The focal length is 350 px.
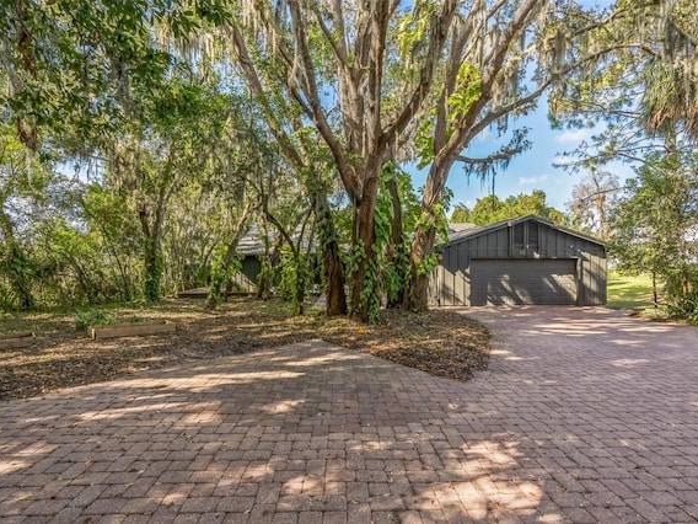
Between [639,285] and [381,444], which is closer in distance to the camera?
[381,444]

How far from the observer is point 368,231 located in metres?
7.53

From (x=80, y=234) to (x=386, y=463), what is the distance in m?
12.7

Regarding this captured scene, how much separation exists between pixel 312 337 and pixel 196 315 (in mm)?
4572

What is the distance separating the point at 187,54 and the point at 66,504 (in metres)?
6.63

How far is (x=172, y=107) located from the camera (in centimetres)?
566

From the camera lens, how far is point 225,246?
398 inches

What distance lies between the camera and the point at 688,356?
585cm

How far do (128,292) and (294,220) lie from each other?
7.91 meters

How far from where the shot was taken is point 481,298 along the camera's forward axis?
44.0ft

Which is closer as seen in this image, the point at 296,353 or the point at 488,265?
the point at 296,353

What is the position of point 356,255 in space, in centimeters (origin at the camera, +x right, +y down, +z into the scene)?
(17, -14, 756)

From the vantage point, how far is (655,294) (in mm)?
10481

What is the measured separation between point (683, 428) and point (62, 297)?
14827 millimetres

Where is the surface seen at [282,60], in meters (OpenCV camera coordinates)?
(-1.39, -4.17, 7.26)

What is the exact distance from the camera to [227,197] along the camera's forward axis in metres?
7.80

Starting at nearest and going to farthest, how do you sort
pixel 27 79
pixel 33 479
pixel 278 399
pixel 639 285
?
pixel 33 479 → pixel 278 399 → pixel 27 79 → pixel 639 285

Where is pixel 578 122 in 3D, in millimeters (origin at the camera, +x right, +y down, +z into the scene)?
(8198, -4986, 12463)

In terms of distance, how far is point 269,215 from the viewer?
322 inches

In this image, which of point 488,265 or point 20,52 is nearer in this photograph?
point 20,52

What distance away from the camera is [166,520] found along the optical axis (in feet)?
6.44

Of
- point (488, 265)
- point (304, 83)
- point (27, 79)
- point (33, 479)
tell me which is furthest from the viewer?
point (488, 265)

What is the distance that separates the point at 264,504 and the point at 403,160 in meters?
10.8
